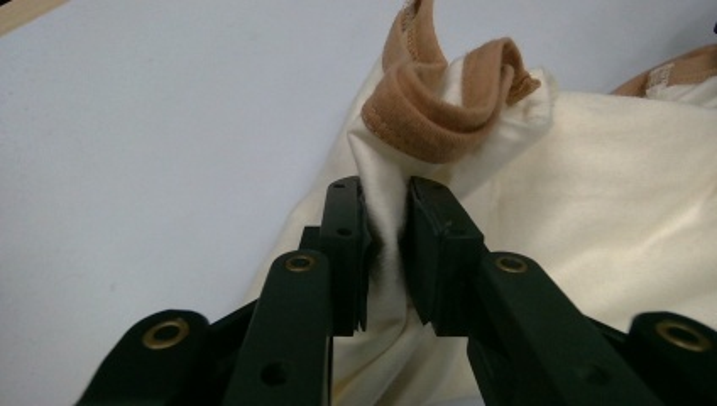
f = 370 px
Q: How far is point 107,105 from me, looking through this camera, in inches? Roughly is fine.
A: 8 inches.
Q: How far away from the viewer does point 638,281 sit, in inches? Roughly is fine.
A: 4 inches.
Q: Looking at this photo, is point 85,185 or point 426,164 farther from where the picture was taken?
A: Point 85,185.
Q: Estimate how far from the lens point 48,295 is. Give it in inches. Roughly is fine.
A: 6 inches.
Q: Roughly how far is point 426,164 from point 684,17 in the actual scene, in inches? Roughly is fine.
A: 7 inches.
